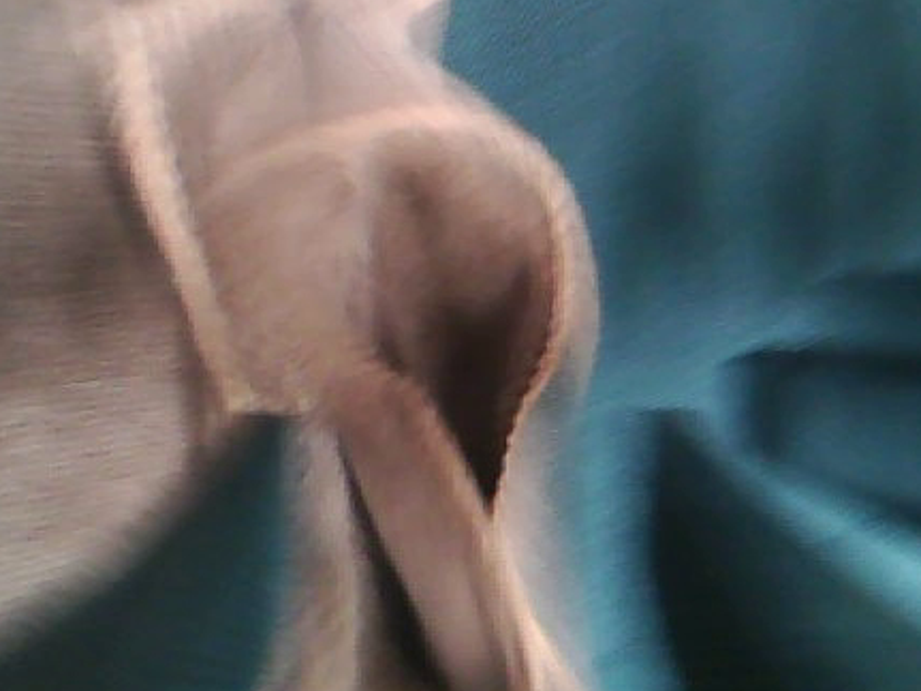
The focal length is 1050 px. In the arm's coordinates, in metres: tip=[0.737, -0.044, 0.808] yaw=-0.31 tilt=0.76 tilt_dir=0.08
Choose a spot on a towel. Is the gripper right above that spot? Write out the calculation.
Towel: at (3, 279)
Going straight down, the gripper lands at: (171, 367)
Gap right in the image ≈ -0.025 m
Gap up in the image ≈ 0.017 m
Image right, in the arm's axes = (cos(yaw), sin(yaw)) = (cos(-0.31), sin(-0.31)) = (0.952, -0.305)
Image up, in the arm's axes = (-sin(yaw), cos(yaw)) = (0.305, 0.952)
Move = gap right × image right + gap up × image up = -0.025 × (0.952, -0.305) + 0.017 × (0.305, 0.952) = (-0.019, 0.024) m
Goal = tip + move = (0.737, -0.044) + (-0.019, 0.024) = (0.718, -0.020) m
Distance to move = √((-0.019)² + 0.024²) = 0.031 m
Lined up (within 0.02 m)? 0.031 ≥ 0.02, so no
